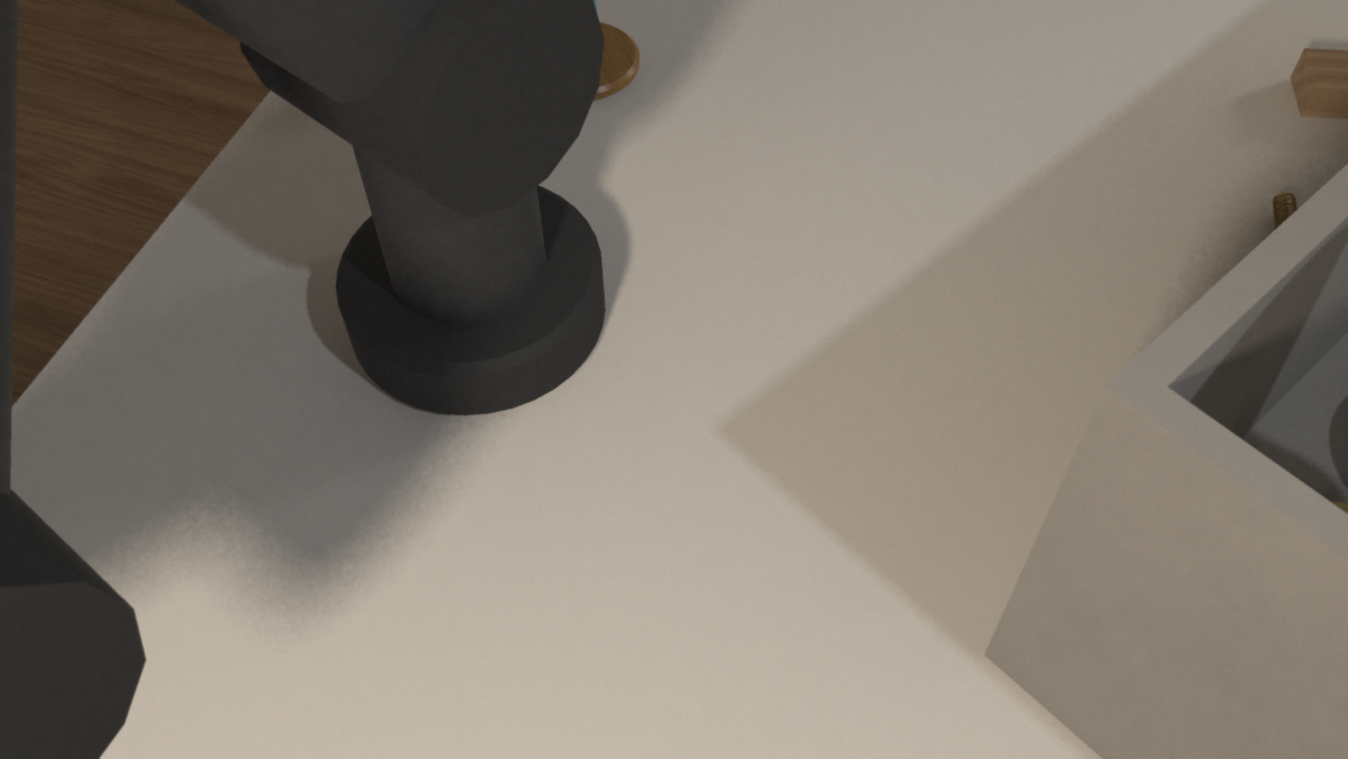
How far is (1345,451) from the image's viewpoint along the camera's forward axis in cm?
52.3

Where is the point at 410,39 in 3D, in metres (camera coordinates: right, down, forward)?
(-0.081, -0.104, 0.396)

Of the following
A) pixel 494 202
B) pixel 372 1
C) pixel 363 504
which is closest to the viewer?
pixel 372 1

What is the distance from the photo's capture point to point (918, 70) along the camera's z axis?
26.18 inches

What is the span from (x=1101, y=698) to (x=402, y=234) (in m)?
0.299

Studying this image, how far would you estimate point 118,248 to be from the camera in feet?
4.938

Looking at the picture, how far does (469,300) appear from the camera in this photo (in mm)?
513

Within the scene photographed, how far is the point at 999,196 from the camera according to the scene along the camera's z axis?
61.2cm

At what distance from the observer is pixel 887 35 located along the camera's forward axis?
68.2 centimetres

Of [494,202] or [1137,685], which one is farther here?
[494,202]

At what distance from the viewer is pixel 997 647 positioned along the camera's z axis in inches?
18.30

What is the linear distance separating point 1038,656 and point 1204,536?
11.7cm

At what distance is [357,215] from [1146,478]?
39.4cm

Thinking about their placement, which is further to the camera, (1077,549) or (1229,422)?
(1229,422)

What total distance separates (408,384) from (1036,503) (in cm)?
25.7

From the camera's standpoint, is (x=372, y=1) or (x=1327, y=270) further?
(x=1327, y=270)

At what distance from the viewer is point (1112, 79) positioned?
66.0 centimetres

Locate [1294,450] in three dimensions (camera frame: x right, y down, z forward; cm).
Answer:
(25.2, 2.9, 52.3)

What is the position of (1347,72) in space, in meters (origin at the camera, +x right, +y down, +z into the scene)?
(0.330, -0.150, 0.631)

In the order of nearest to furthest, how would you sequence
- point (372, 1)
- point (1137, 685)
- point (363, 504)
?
point (372, 1) → point (1137, 685) → point (363, 504)

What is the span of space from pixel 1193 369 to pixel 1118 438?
28mm

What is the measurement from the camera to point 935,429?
1.753ft

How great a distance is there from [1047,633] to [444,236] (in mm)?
257
